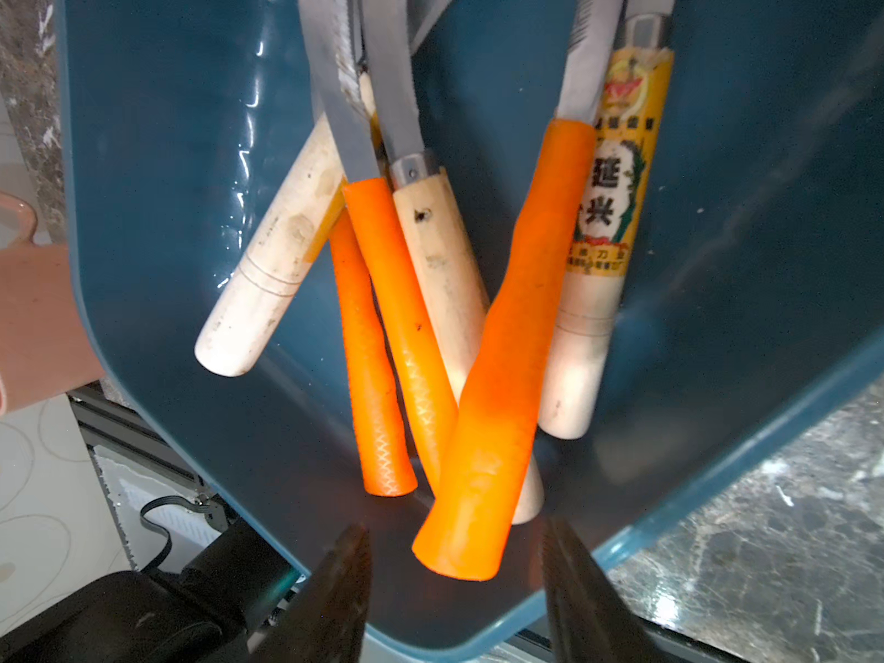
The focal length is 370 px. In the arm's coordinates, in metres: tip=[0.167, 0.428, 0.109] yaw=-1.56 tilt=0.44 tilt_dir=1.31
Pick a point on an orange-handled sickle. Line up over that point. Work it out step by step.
Orange-handled sickle: pixel (459, 542)
Spot straight below the gripper: (497, 465)
Error right in the picture ≈ -0.009 m
Error up in the picture ≈ -0.026 m
Picture right, in the arm's axes = (cos(yaw), sin(yaw)) = (cos(-1.56), sin(-1.56)) = (0.011, -1.000)
Picture up, in the arm's axes = (-sin(yaw), cos(yaw)) = (1.000, 0.011)
Move = error right · picture right + error up · picture up = -0.009 · (0.011, -1.000) + (-0.026) · (1.000, 0.011) = (-0.026, 0.009) m
New position = tip + move = (0.167, 0.428) + (-0.026, 0.009) = (0.141, 0.437) m
Distance to move = √((-0.026)² + 0.009²) = 0.028 m
Lined up before the move (within 0.02 m)? 0.028 ≥ 0.02, so no
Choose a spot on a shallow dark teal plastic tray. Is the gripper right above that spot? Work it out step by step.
Shallow dark teal plastic tray: pixel (813, 236)
Spot straight below the gripper: (497, 465)
Error right in the picture ≈ 0.075 m
Error up in the picture ≈ 0.069 m
Picture right, in the arm's axes = (cos(yaw), sin(yaw)) = (cos(-1.56), sin(-1.56)) = (0.011, -1.000)
Picture up, in the arm's axes = (-sin(yaw), cos(yaw)) = (1.000, 0.011)
Move = error right · picture right + error up · picture up = 0.075 · (0.011, -1.000) + 0.069 · (1.000, 0.011) = (0.070, -0.074) m
New position = tip + move = (0.167, 0.428) + (0.070, -0.074) = (0.237, 0.354) m
Distance to move = √(0.070² + (-0.074)²) = 0.102 m
Lined up (within 0.02 m)? 0.102 ≥ 0.02, so no
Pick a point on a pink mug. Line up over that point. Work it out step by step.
Pink mug: pixel (25, 309)
Spot straight below the gripper: (497, 465)
Error right in the picture ≈ -0.275 m
Error up in the picture ≈ 0.017 m
Picture right, in the arm's axes = (cos(yaw), sin(yaw)) = (cos(-1.56), sin(-1.56)) = (0.011, -1.000)
Picture up, in the arm's axes = (-sin(yaw), cos(yaw)) = (1.000, 0.011)
Move = error right · picture right + error up · picture up = -0.275 · (0.011, -1.000) + 0.017 · (1.000, 0.011) = (0.014, 0.275) m
New position = tip + move = (0.167, 0.428) + (0.014, 0.275) = (0.181, 0.703) m
Distance to move = √(0.014² + 0.275²) = 0.275 m
Lined up before the move (within 0.02 m)? 0.275 ≥ 0.02, so no
